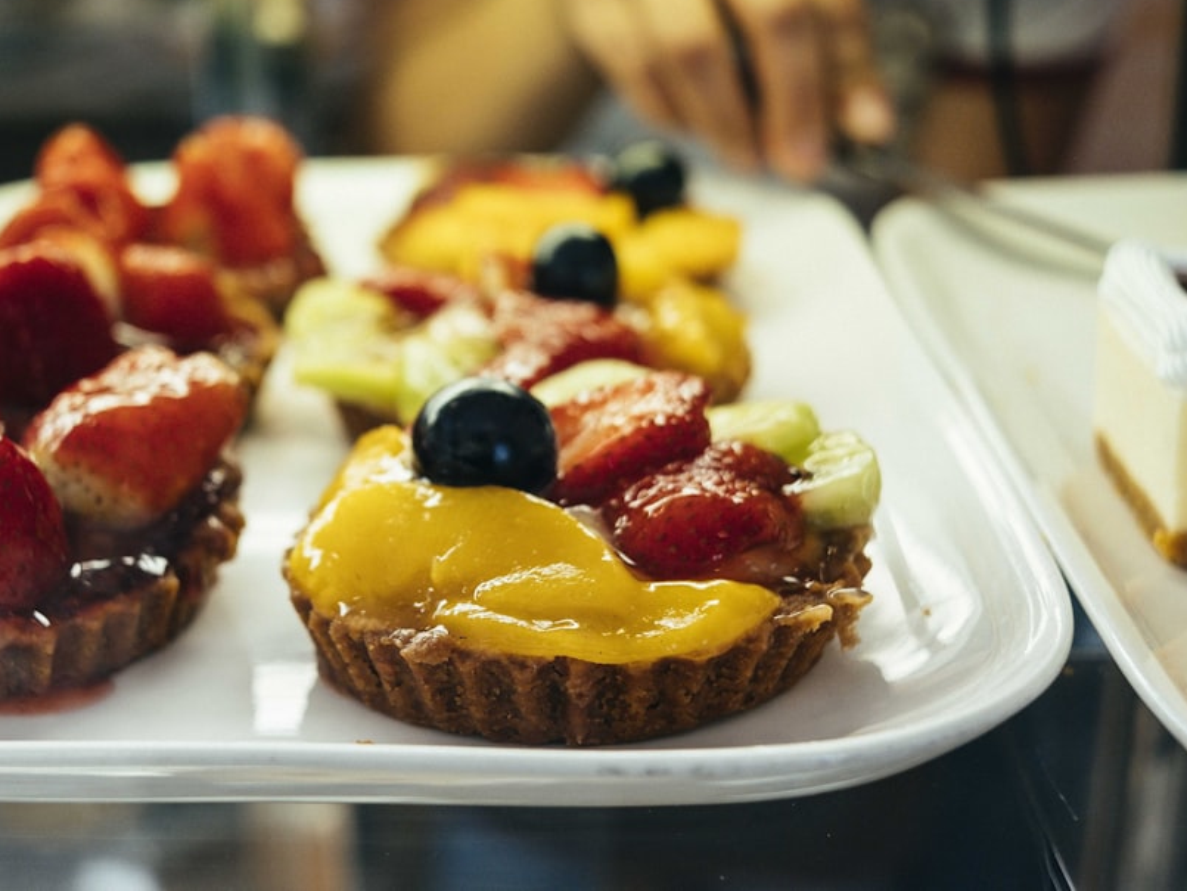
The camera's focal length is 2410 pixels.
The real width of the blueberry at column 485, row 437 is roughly 2 centimeters.
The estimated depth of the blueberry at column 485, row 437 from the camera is 35 centimeters.
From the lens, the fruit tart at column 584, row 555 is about 34 centimeters away.
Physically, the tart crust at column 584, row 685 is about 7 centimeters in length.
